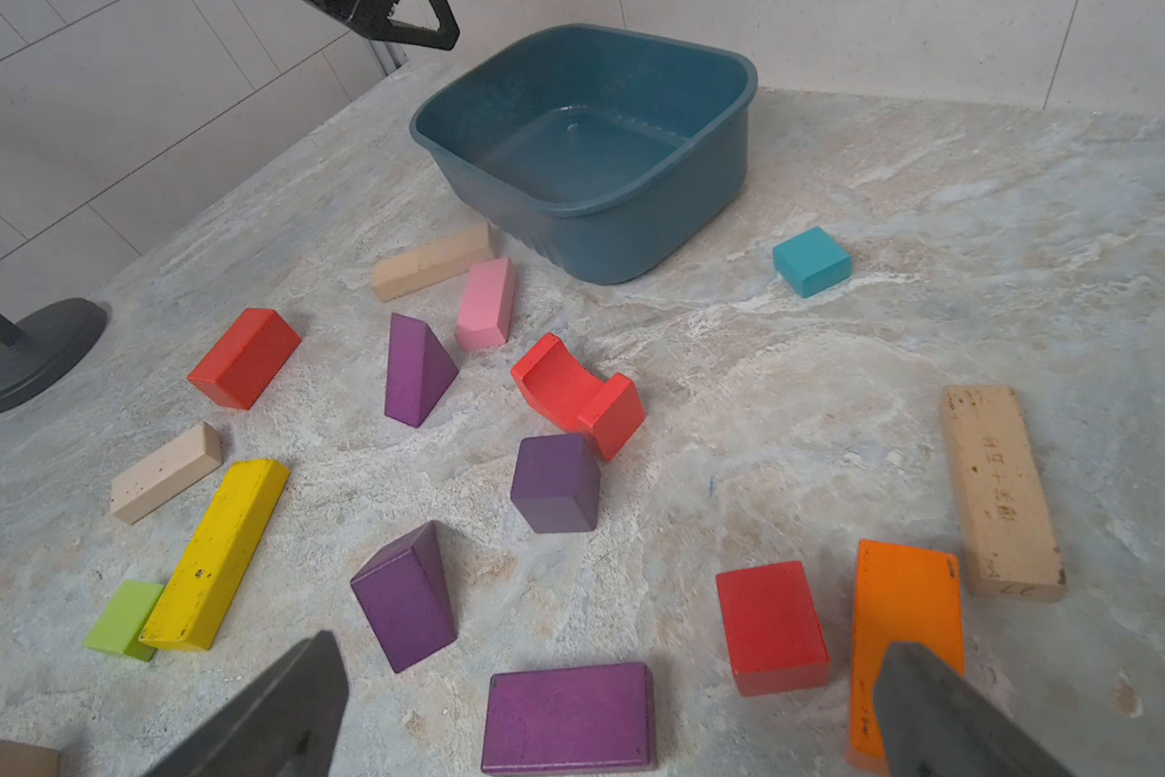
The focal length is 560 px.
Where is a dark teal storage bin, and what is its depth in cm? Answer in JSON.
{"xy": [590, 135], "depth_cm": 46.5}
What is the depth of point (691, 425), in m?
0.270
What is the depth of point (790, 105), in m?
0.418
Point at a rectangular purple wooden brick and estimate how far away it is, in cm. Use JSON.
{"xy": [567, 720], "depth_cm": 19.3}
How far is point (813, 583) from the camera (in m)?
0.212
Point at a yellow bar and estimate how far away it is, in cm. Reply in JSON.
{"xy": [185, 620], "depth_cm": 26.0}
